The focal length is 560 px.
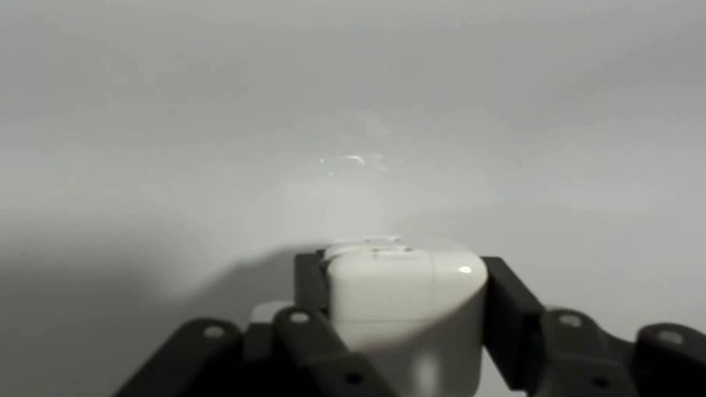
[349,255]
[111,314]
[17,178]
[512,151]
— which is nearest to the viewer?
[349,255]

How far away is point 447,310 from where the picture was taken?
14.9 cm

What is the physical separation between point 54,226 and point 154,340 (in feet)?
0.182

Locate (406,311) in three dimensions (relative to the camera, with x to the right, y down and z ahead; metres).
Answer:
(0.014, 0.030, 0.147)

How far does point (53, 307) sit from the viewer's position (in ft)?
0.612

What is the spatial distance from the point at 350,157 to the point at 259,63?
0.046m

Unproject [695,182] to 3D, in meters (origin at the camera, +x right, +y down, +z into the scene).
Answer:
(0.143, -0.006, 0.250)

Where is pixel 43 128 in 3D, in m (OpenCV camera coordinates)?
(-0.096, -0.022, 0.169)

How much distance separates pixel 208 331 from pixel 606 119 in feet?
0.592

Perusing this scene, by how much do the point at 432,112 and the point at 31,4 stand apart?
0.132m

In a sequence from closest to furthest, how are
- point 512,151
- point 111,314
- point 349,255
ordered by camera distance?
point 349,255 < point 111,314 < point 512,151

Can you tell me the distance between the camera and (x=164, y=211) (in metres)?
0.188

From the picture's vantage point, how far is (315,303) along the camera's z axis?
0.134 meters

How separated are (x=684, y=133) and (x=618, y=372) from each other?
0.171 meters

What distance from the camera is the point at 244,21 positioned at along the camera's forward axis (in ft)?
0.580

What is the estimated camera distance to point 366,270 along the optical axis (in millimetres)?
144

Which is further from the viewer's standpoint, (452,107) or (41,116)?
(452,107)

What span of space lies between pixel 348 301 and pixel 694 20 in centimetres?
17.6

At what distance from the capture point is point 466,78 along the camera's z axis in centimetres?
20.5

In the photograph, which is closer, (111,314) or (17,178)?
(17,178)

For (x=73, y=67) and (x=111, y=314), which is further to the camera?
(x=111, y=314)

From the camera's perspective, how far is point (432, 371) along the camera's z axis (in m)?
0.153

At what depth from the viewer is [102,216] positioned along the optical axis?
0.182 m
